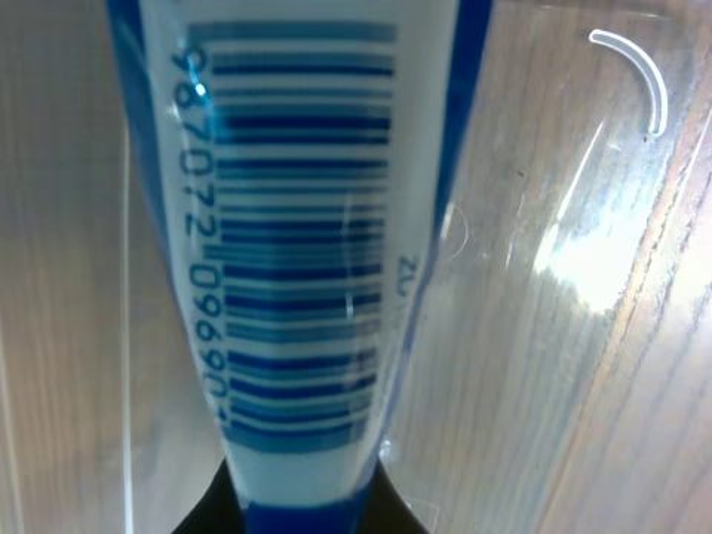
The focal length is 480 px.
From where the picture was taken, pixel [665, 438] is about 16 cm away.
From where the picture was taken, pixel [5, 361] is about 21 cm away.
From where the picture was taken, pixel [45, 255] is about 19 cm away.
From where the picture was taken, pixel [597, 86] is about 13 cm away.
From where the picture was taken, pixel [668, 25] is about 12 cm away.
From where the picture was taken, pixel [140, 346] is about 19 cm away.
